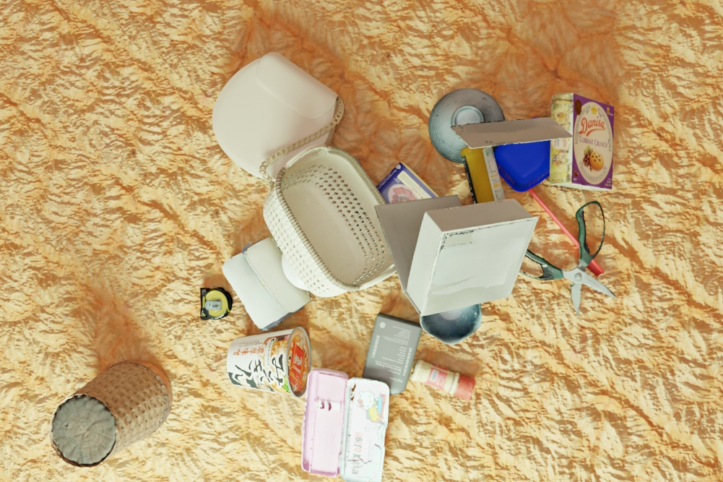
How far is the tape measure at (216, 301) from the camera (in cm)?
123.8
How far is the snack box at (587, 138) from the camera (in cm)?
109.9
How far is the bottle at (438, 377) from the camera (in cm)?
117.0
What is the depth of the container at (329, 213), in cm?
112.0
